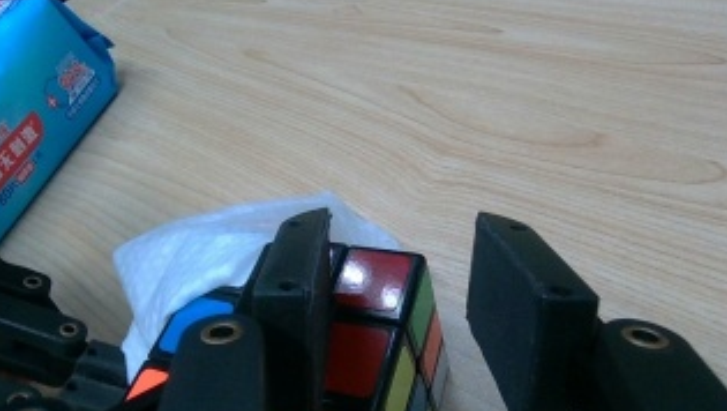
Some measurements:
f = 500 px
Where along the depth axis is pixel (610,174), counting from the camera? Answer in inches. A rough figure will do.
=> About 7 in
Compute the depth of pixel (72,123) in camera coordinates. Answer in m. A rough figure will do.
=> About 0.28 m
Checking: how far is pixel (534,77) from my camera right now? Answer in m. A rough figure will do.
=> About 0.23 m
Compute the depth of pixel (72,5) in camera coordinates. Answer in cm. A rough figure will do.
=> About 46 cm
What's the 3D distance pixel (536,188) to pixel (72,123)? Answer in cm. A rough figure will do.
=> About 25 cm
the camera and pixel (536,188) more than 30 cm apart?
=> Nope
